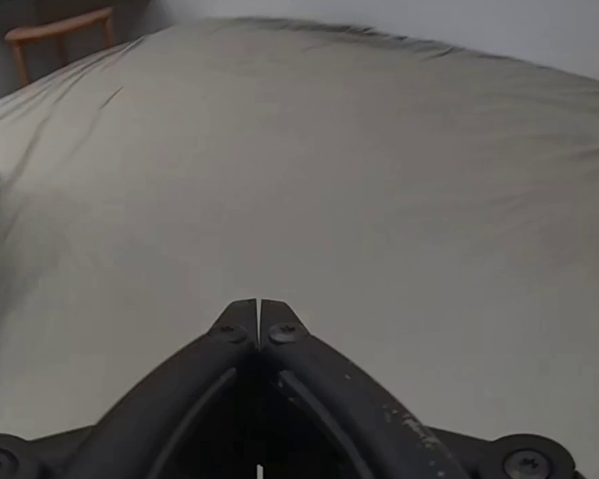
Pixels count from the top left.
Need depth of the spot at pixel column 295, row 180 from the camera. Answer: 56.3 cm.
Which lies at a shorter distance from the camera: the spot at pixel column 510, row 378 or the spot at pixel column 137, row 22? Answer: The spot at pixel column 510, row 378.
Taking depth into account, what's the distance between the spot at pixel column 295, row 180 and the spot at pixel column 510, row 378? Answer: 38.6 cm.
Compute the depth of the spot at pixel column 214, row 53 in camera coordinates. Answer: 100.9 cm.
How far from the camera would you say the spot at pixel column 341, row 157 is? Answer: 60.6 cm.
